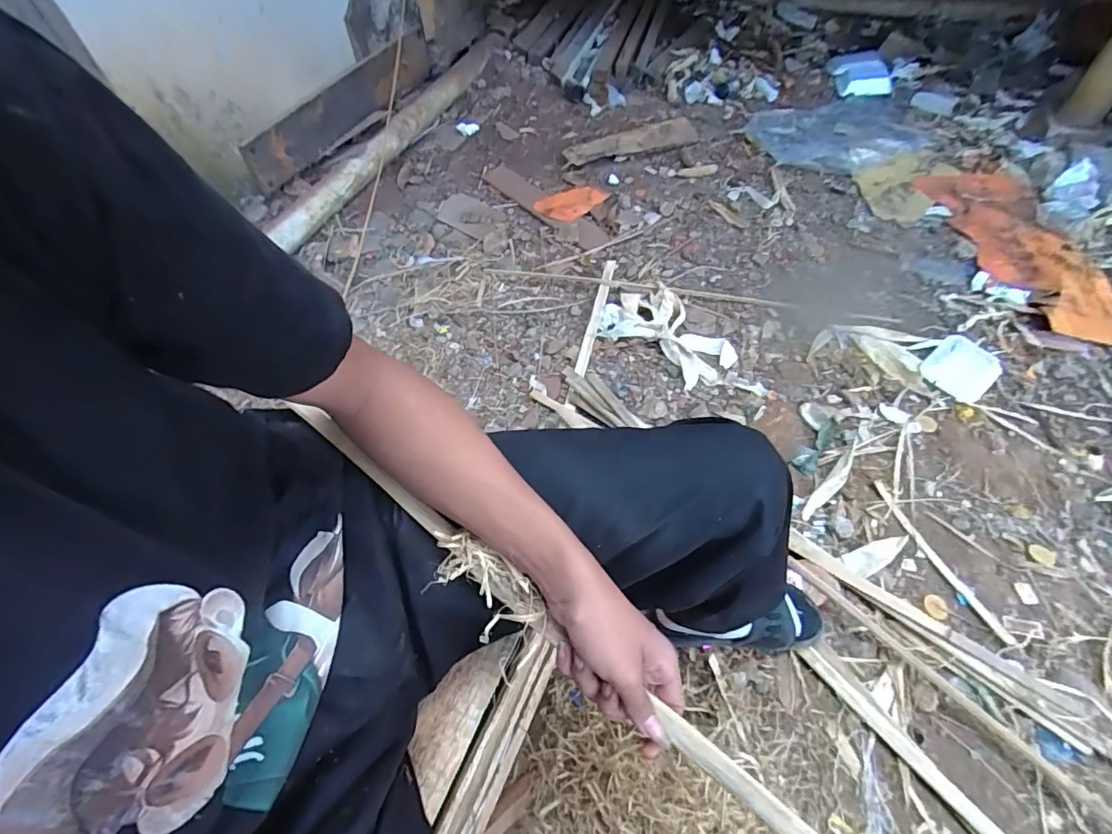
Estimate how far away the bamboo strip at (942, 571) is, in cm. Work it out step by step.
Edges: (874, 484), (1011, 646)
Physical span ≈ 36.8 cm
Span in the image = √((1011 - 874)² + (646 - 484)²) = 212 px
Focal length ≈ 500 px
Depth = focal length × physical span / span in the image = 500 × 36.8 / 212 = 86.8 cm
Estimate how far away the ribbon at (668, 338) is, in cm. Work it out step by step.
Edges: (604, 307), (722, 379)
Physical span ≈ 32.2 cm
Span in the image = √((722 - 604)² + (379 - 307)²) = 138 px
Depth = focal length × physical span / span in the image = 500 × 32.2 / 138 = 116.7 cm
